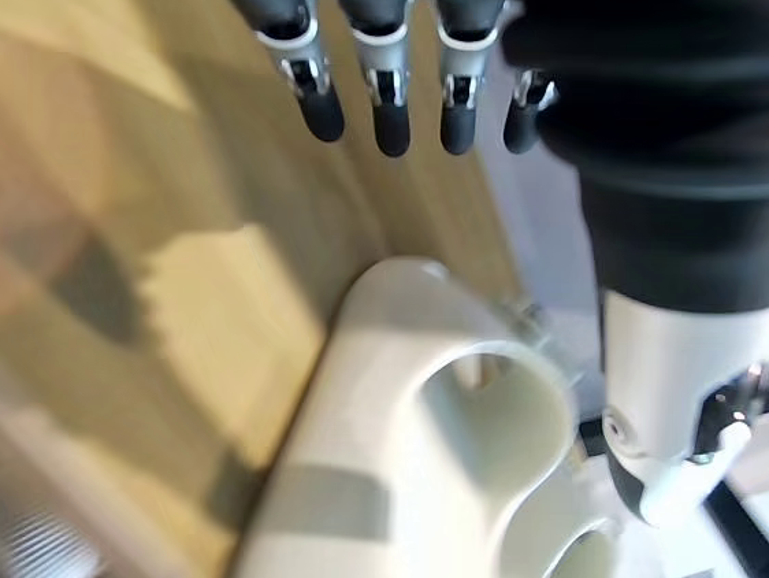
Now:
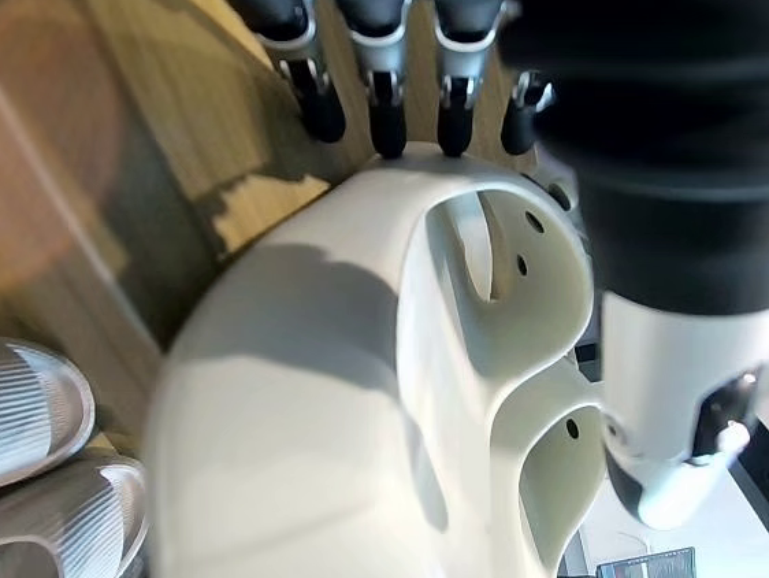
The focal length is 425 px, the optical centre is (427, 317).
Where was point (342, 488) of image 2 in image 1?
out of view
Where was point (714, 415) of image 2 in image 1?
on the gripper
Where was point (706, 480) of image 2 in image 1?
on the gripper
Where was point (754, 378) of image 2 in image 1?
on the gripper
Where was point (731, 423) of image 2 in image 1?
on the gripper
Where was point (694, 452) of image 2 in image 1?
on the gripper
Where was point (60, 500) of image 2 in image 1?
out of view
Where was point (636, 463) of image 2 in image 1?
on the gripper
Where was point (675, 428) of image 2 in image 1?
on the gripper
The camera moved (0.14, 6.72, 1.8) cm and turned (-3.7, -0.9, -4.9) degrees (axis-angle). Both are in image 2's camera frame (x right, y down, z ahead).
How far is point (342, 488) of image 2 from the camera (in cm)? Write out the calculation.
Match in image 1: out of view, so can't triangulate
Depth by eye ≈ 7.7 cm
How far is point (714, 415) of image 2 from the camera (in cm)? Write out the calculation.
Match in image 1: it moves with the camera, so can't triangulate
Depth by eye ≈ 8.9 cm
